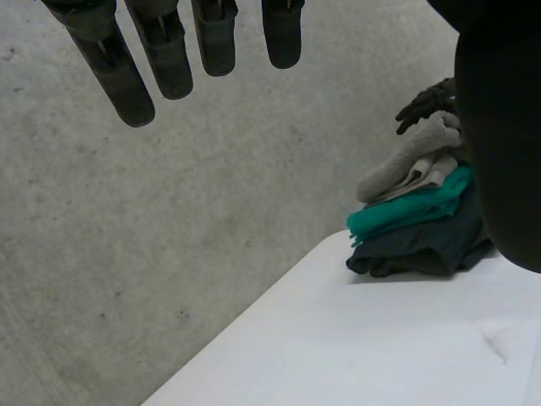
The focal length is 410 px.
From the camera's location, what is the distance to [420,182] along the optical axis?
585 mm

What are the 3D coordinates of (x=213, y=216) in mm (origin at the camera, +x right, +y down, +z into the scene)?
(-112, 28, 815)

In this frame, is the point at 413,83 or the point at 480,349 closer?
the point at 480,349

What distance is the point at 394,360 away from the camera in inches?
17.08

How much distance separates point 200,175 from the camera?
0.814 metres

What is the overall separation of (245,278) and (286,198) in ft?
0.746

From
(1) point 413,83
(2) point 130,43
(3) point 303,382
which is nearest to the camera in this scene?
(3) point 303,382

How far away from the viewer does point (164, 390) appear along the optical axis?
65.3 centimetres

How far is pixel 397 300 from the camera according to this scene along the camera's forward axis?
54.8 centimetres

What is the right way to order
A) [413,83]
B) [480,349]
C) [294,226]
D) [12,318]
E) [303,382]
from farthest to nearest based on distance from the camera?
[413,83] > [294,226] > [12,318] > [303,382] > [480,349]

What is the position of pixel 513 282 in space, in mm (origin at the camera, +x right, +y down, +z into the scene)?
(286, 94, 457)

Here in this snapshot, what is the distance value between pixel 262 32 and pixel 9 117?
2.042 feet

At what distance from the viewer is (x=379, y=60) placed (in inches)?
54.66

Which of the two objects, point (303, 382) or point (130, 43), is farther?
point (130, 43)

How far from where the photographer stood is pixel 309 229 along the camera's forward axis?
0.988 meters

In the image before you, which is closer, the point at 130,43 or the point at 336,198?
the point at 130,43

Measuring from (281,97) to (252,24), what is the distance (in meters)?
0.192

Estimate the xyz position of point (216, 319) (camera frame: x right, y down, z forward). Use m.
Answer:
(-0.100, 0.221, 0.769)

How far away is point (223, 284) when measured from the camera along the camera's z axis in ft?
2.607

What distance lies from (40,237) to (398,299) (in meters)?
0.524

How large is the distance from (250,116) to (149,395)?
599mm

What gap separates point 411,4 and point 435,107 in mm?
1344

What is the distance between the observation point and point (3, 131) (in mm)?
609
